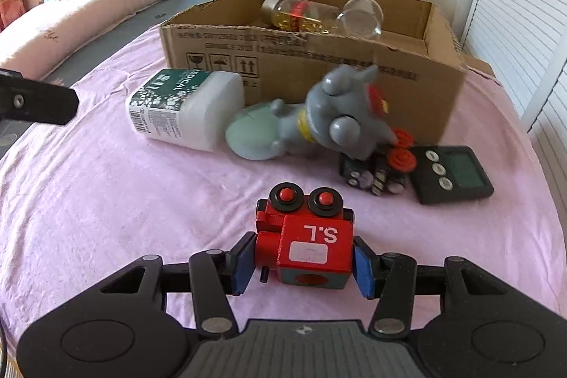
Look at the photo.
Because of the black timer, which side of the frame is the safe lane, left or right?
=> left
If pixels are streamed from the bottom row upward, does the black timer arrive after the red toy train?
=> yes
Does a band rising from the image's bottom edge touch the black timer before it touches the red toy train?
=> no
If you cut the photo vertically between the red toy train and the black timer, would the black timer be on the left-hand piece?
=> no
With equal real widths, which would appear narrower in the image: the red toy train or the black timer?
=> the black timer
